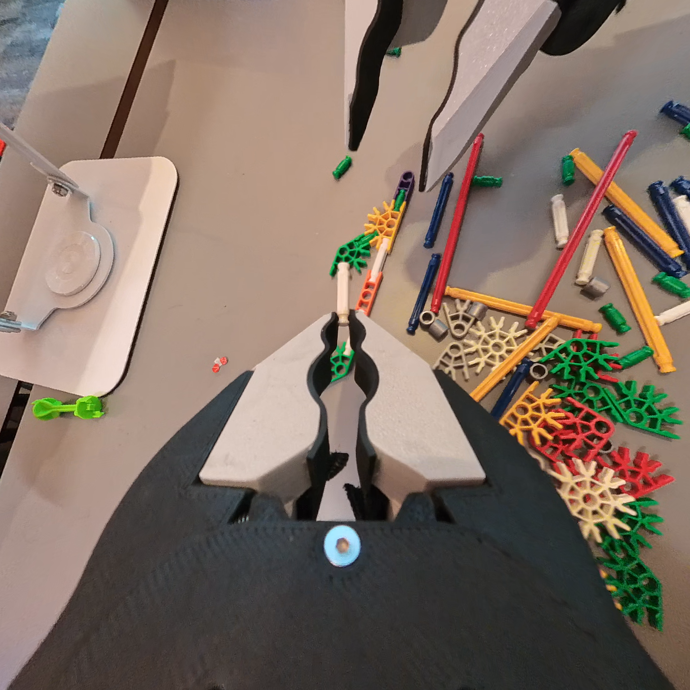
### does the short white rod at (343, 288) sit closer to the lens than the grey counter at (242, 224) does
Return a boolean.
true

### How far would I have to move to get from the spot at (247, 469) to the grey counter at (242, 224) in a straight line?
22.7 cm

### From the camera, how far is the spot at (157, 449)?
22.3 cm

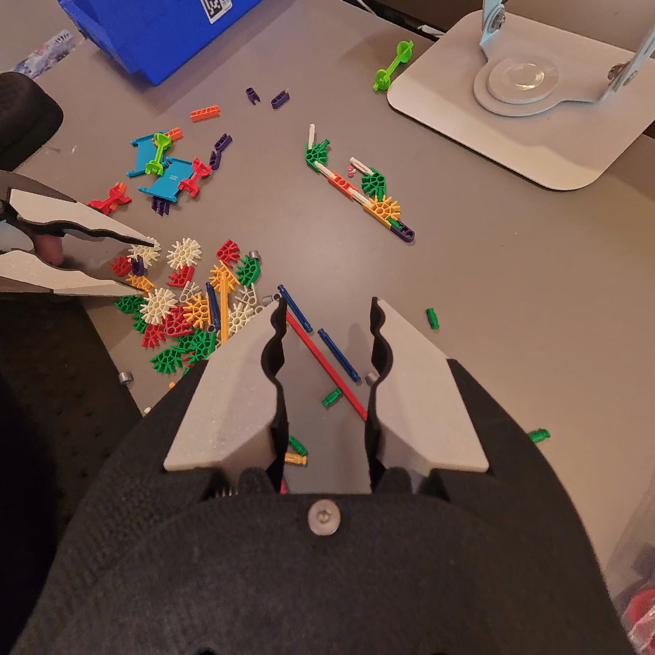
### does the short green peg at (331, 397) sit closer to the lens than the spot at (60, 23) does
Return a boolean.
true

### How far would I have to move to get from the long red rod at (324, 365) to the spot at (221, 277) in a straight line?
13.4 cm

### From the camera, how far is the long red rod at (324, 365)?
23.1 cm

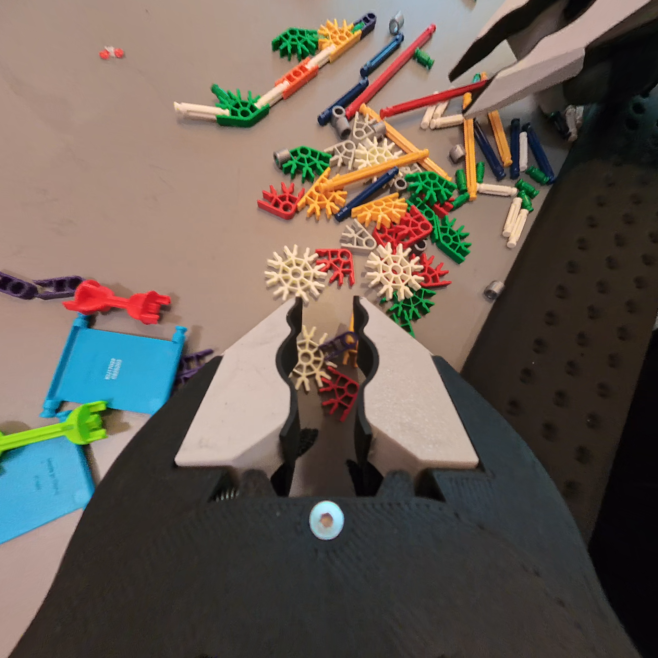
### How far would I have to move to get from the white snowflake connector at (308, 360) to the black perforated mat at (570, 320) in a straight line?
16.8 cm

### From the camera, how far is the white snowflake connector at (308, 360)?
16.4 cm

